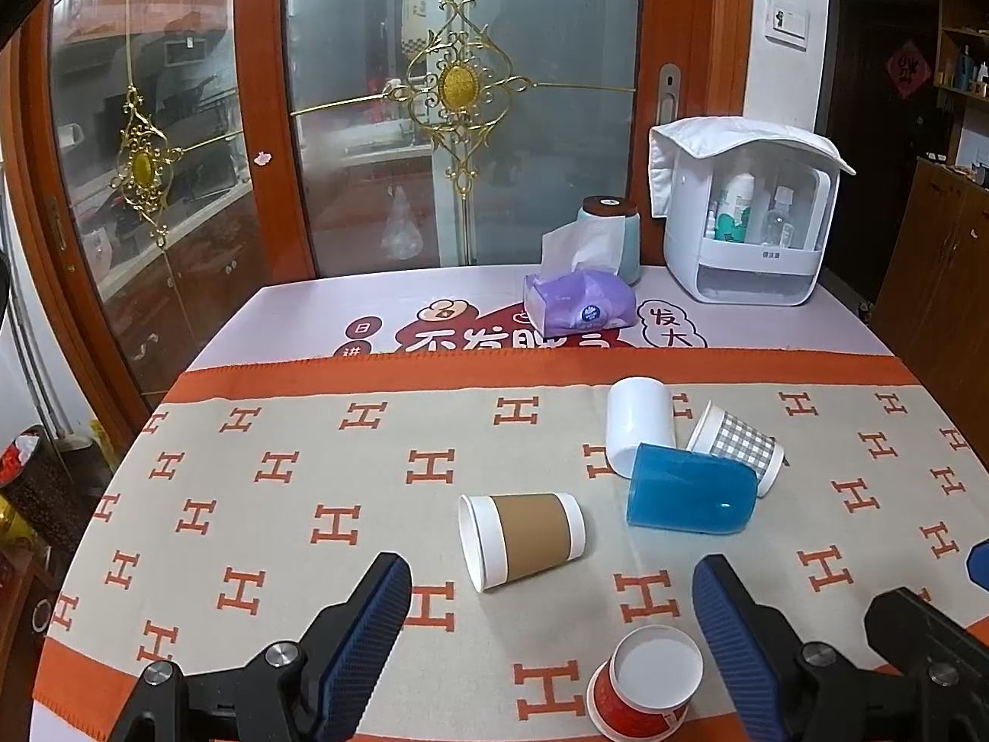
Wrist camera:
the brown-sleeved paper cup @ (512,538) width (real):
62 mm
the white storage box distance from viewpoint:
550 mm
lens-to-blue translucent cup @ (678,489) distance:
368 mm
